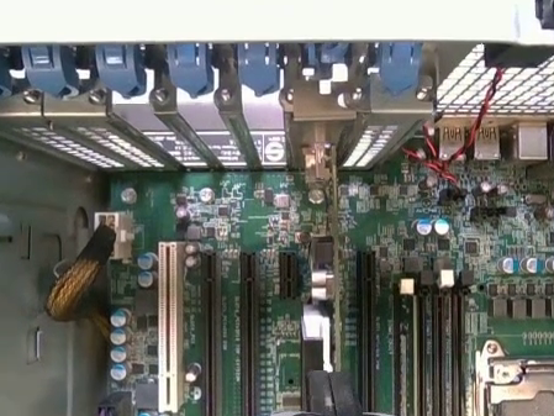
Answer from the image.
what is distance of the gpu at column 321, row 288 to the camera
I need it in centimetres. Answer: Around 19.6 cm.
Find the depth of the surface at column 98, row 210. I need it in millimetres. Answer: Around 259 mm.
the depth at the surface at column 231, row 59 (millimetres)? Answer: Around 150 mm.
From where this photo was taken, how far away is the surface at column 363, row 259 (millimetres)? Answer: Around 246 mm.
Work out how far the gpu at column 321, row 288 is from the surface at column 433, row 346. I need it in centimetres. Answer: Around 9.3 cm.
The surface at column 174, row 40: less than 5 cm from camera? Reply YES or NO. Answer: NO.
